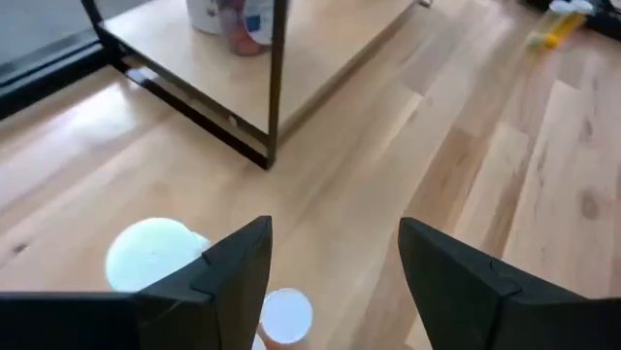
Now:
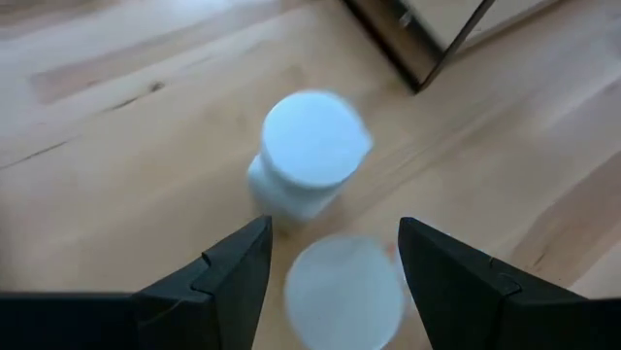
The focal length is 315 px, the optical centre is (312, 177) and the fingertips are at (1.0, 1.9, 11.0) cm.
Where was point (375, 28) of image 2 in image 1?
[220, 129]
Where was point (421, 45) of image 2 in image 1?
[252, 134]
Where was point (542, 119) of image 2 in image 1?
[373, 155]
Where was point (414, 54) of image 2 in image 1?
[253, 142]
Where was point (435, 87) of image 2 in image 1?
[283, 158]
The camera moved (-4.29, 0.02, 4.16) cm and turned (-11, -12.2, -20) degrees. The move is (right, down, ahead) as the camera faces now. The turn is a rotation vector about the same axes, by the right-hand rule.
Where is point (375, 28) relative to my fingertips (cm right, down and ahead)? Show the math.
Same point in image 1: (220, 129)
Lens distortion: small
Without the rotation = (220, 129) rotated by (11, 12.2, 20) degrees = (318, 50)
Shift in x = 318 − 375 = -57 px
Pixels from centre = 318 − 312 = 6 px
Depth = (focal length × move right − pixels from centre × move ahead) / shift = (315 × (-4.29) − 6 × 4.16) / (-57) = (-1351.35 − 24.96) / (-57) = -1376.31 / (-57) = 24.1 cm
Right of the camera = (x − centre x) × depth / focal length = (375 − 312) × 24.1 / 315 = 4.8 cm
Down from the camera = (y − centre y) × depth / focal length = (28 − 177) × 24.1 / 315 = -11.4 cm
Offset = (right, down, depth) − fingertips = (4.8, -11.4, 24.1) − (1.0, 1.9, 11.0) = (3.8, -13.3, 13.1) cm
Is that point where the fingertips would close? no
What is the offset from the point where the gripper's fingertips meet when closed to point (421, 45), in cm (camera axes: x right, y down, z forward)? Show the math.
Same point in image 1: (252, 134)
Lens distortion: small
Without the rotation = (252, 134) rotated by (11, 12.2, 20) degrees = (347, 65)
Shift in x = 347 − 421 = -74 px
Pixels from centre = 347 − 312 = 35 px
Depth = (focal length × move right − pixels from centre × move ahead) / shift = (315 × (-4.29) − 35 × 4.16) / (-74) = (-1351.35 − 145.6) / (-74) = -1496.95 / (-74) = 20.2 cm
Right of the camera = (x − centre x) × depth / focal length = (421 − 312) × 20.2 / 315 = 7.0 cm
Down from the camera = (y − centre y) × depth / focal length = (45 − 177) × 20.2 / 315 = -8.5 cm
Offset = (right, down, depth) − fingertips = (7.0, -8.5, 20.2) − (1.0, 1.9, 11.0) = (6.0, -10.4, 9.2) cm
Is that point where the fingertips would close? no
